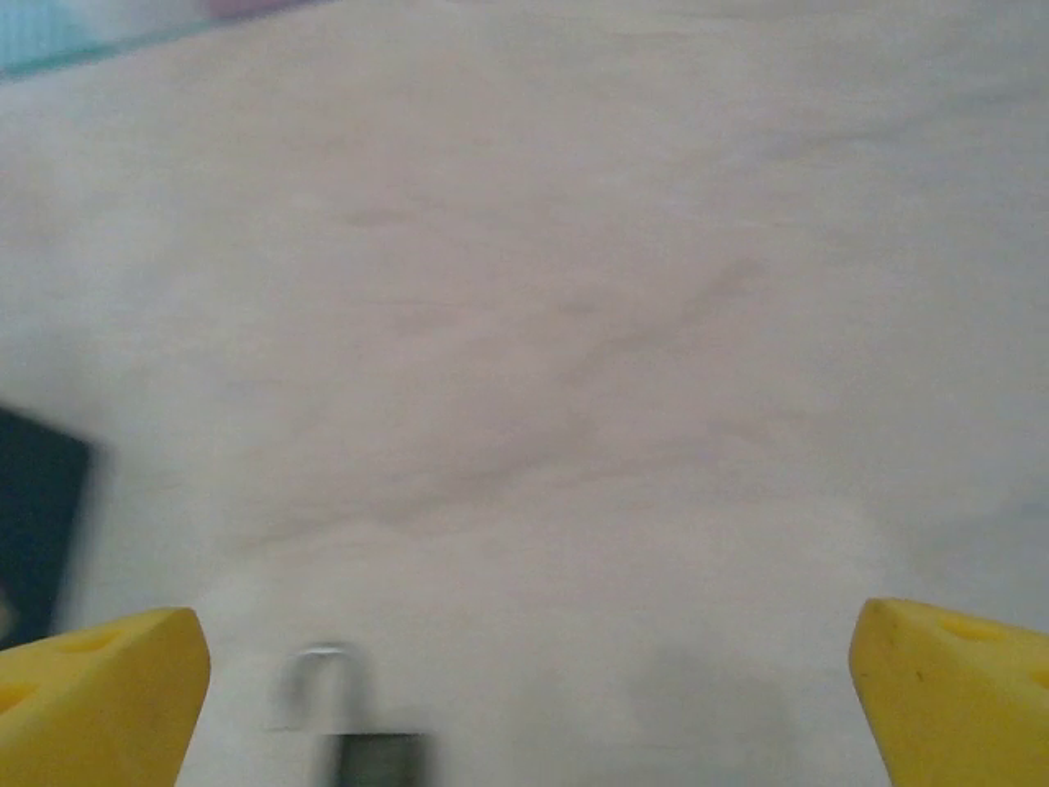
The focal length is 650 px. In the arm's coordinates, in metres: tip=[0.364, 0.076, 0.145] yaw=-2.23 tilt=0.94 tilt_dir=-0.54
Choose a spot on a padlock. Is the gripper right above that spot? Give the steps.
Padlock: at (353, 722)
Spot straight below the gripper: (596, 684)
Gap right in the image ~ -0.085 m
Gap up in the image ~ -0.011 m
Image right, in the arm's axes = (cos(yaw), sin(yaw)) = (cos(-2.23), sin(-2.23)) = (-0.612, -0.790)
Image up, in the arm's axes = (-sin(yaw), cos(yaw)) = (0.790, -0.612)
Move = gap right * image right + gap up * image up = -0.085 * (-0.612, -0.790) + (-0.011) * (0.790, -0.612) = (0.043, 0.074) m
Target = tip + move = (0.364, 0.076) + (0.043, 0.074) = (0.407, 0.150) m
Distance to move = sqrt(0.043**2 + 0.074**2) = 0.086 m
Lined up (within 0.02 m)? 0.086 >= 0.02, so no
